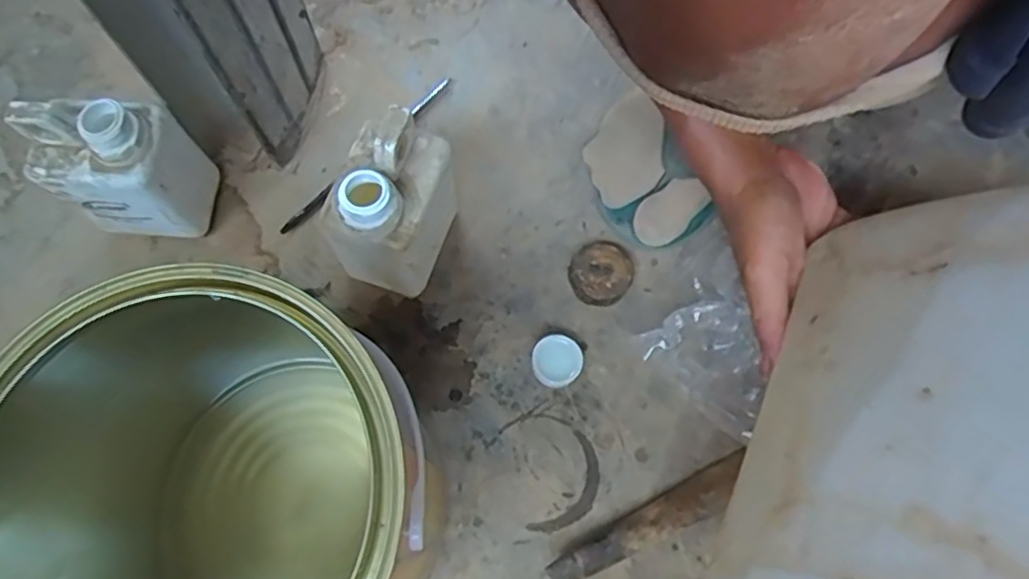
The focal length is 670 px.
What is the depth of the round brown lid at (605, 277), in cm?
49.6
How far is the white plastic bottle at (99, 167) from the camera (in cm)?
47.1
